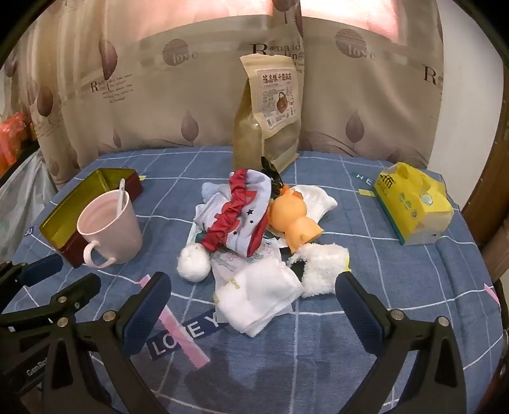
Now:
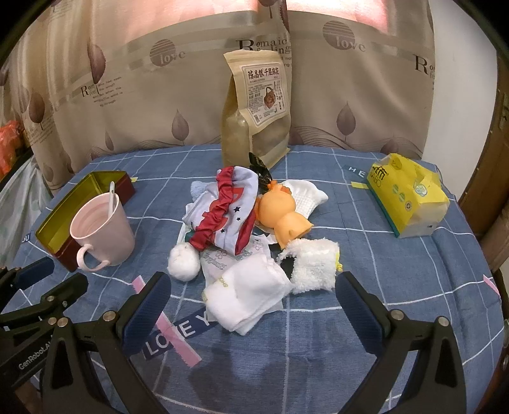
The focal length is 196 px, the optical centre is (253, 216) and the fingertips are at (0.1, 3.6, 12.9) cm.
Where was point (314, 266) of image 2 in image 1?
[324, 270]
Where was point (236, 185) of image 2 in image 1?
[249, 188]
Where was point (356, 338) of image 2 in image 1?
[358, 339]
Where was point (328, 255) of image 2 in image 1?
[338, 260]
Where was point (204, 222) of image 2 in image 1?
[217, 224]
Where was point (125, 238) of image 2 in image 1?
[132, 236]
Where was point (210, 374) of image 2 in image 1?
[217, 375]
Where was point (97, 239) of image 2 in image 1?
[104, 236]
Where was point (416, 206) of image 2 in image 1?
[422, 215]
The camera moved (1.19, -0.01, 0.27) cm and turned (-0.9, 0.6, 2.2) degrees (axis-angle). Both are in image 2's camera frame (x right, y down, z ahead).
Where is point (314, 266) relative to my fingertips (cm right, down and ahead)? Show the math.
In image 1: (324, 270)
Lens distortion: small
Without the rotation = (324, 270) rotated by (0.9, -0.6, -2.2) degrees = (323, 264)
Parallax in x = 323 − 314 = 9 px, too small to triangulate
Depth by eye ≈ 18.9 cm
Right of the camera ≈ 6.2 cm
Down from the camera ≈ 5.1 cm
Offset = (right, down, depth) − fingertips = (6.2, 5.1, 18.9) − (0.1, 3.6, 12.9) = (6.1, 1.5, 6.0) cm
Would closing now pinch that exact spot? no
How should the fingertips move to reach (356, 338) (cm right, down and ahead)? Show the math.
In image 1: (358, 339)
Lens distortion: too large to triangulate
Depth by eye ≈ 16.0 cm
Right of the camera ≈ 11.1 cm
Down from the camera ≈ 13.2 cm
Offset = (right, down, depth) − fingertips = (11.1, 13.2, 16.0) − (0.1, 3.6, 12.9) = (11.0, 9.6, 3.1) cm
Would closing now pinch that exact spot? no
